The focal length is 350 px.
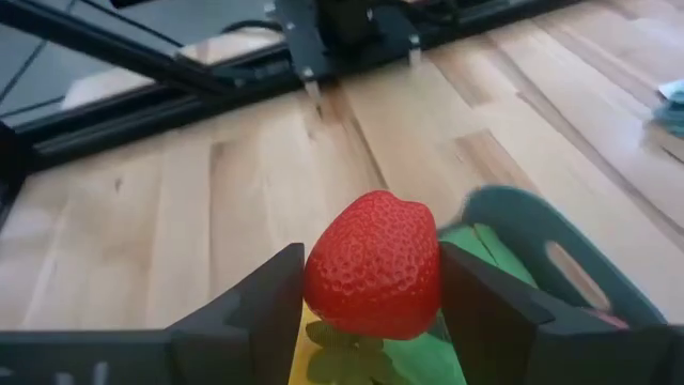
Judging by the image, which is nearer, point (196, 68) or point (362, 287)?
point (362, 287)

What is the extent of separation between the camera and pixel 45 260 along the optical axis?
0.915 feet

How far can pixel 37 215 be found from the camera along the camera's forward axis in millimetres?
316

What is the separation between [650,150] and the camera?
23.4 centimetres

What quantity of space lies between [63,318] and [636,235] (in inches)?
14.76

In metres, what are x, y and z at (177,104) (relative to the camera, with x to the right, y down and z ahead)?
(-0.168, -0.095, 0.360)

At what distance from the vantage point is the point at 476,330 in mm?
78

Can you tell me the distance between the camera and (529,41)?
0.337 m

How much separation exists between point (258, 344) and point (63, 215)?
0.340m

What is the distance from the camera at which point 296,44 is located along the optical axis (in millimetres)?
368

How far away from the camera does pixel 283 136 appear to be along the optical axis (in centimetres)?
31.8

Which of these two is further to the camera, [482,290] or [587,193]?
[587,193]

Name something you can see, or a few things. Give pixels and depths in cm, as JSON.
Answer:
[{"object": "red strawberry", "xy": [374, 263], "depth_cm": 9.2}]

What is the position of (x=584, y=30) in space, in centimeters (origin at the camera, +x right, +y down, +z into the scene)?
(23.7, -15.9, 33.1)

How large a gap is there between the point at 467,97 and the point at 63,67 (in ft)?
1.784

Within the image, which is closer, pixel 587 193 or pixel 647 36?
pixel 587 193

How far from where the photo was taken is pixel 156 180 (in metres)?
0.315

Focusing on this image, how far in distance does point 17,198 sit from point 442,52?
0.448 meters
